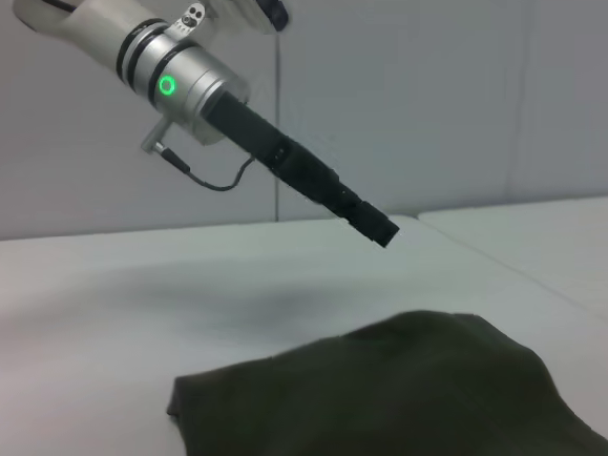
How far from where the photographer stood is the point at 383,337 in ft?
1.762

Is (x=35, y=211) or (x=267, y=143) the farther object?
(x=35, y=211)

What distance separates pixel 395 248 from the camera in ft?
2.661

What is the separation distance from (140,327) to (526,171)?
0.723 meters

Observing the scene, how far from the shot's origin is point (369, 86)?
914mm

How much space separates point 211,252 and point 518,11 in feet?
1.928

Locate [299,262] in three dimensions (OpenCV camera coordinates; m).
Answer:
(-0.005, 0.041, 0.755)

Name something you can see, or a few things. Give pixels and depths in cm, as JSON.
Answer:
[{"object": "cloth", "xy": [412, 398], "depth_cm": 45.2}]

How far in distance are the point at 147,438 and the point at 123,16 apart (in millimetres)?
312

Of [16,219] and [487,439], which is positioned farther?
[16,219]

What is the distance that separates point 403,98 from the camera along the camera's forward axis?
0.937m

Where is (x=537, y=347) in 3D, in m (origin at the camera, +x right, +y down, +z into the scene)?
(0.201, 0.103, 0.552)

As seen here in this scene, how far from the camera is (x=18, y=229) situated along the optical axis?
0.815 m

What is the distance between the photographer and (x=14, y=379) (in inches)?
19.12

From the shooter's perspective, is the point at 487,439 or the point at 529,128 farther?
the point at 529,128

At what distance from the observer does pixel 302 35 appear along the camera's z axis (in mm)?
859

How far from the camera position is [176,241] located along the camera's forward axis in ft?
2.695

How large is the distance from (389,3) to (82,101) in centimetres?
43.1
